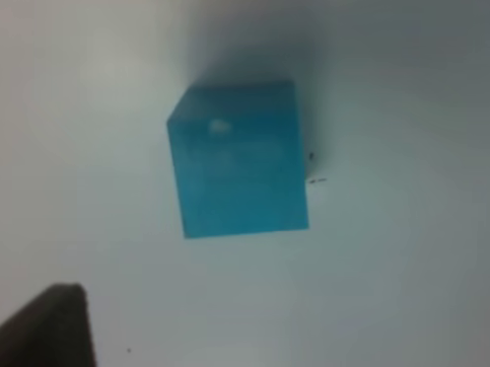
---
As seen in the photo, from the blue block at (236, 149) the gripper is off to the right.
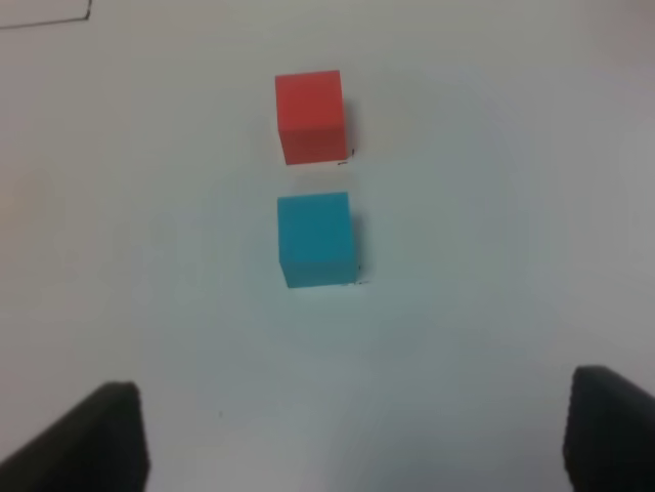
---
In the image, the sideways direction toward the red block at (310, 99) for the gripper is left.
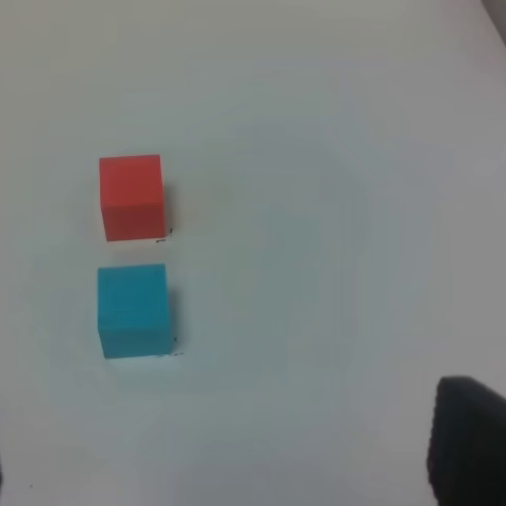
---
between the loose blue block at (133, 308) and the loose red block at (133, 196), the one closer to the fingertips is the loose blue block.
